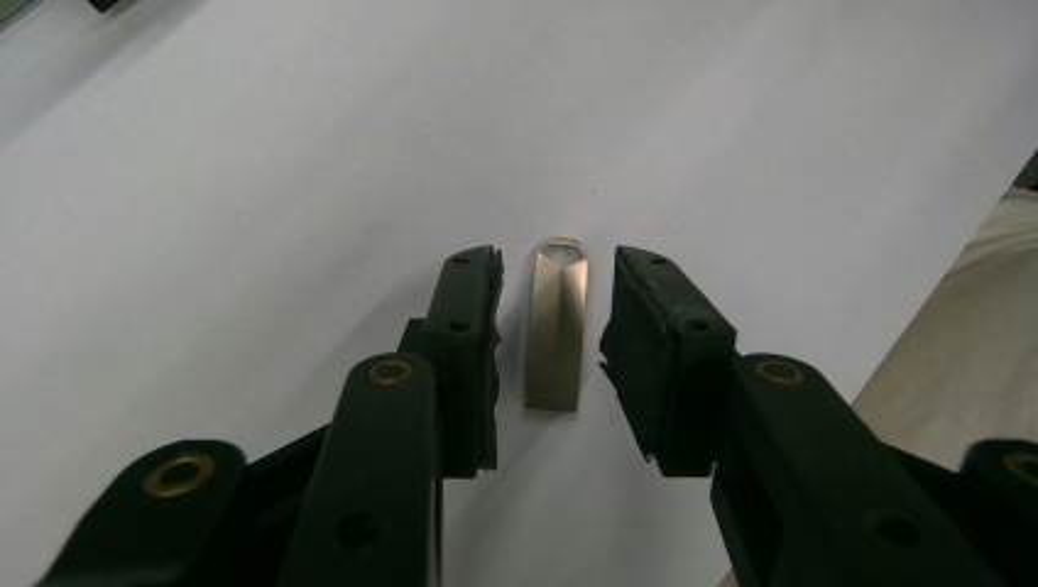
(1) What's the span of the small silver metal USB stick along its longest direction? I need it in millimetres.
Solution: 38
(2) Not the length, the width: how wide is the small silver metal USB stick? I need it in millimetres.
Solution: 12
